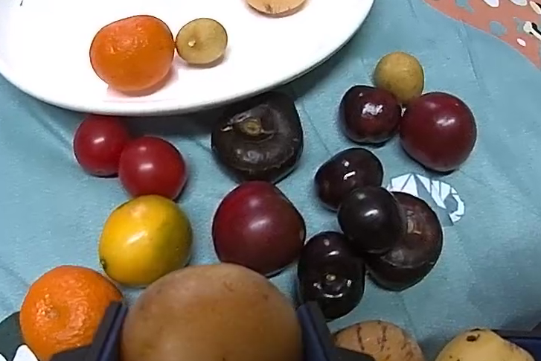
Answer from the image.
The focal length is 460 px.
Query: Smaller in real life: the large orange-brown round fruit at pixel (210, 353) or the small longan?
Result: the small longan
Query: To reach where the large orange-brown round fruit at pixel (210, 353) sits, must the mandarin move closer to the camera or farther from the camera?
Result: closer
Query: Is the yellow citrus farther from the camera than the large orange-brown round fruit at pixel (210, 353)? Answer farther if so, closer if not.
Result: farther
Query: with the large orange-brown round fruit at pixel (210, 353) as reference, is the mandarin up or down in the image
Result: up
